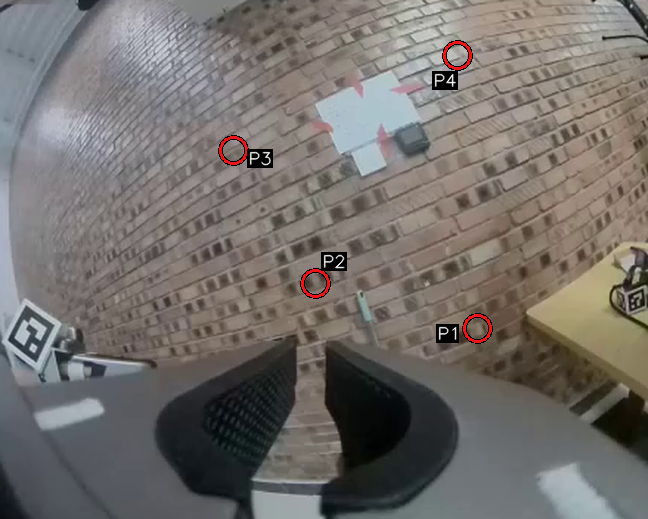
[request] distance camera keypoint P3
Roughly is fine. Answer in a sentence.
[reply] Seen from the camera, keypoint P3 lies at a depth of 0.75 m.
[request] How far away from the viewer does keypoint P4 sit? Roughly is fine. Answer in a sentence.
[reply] Seen from the camera, keypoint P4 lies at a depth of 0.54 m.
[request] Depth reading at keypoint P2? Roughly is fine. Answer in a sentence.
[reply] Along the camera's viewing axis, keypoint P2 is 0.77 m out.
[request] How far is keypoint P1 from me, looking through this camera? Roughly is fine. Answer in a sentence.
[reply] Relative to the camera, keypoint P1 sits at a depth of 0.68 m.
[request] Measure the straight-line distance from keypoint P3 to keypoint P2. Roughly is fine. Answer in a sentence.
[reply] The distance separating keypoint P3 and keypoint P2 is roughly 0.59 m.
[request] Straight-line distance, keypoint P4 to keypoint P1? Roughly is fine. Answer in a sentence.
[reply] The actual distance between keypoint P4 and keypoint P1 is close to 0.97 m.
